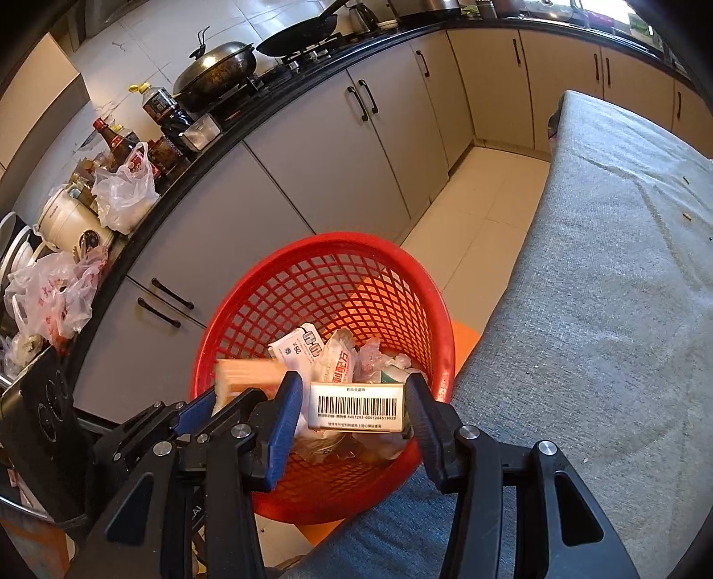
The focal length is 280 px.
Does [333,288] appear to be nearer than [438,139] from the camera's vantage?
Yes

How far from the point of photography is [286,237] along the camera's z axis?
0.705 meters

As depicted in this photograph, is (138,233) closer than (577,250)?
No

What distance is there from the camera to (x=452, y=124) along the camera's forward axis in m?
1.026

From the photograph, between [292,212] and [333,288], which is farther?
[292,212]

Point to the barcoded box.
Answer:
[358,407]

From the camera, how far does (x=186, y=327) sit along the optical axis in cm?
58.7

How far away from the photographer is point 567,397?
9.6 cm

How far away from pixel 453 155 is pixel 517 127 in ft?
1.343

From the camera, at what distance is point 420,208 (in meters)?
1.122

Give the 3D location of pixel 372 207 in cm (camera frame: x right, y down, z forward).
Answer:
(7.3, -34.5, 89.9)

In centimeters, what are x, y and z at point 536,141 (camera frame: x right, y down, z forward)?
(94.2, -84.7, 96.4)

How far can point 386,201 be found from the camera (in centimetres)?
93.9

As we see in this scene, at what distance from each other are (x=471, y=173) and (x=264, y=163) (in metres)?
1.081

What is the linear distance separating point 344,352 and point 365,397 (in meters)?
0.135

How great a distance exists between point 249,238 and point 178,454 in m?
0.633

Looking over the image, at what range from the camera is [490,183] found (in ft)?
3.617

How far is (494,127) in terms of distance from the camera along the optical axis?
1.070 metres
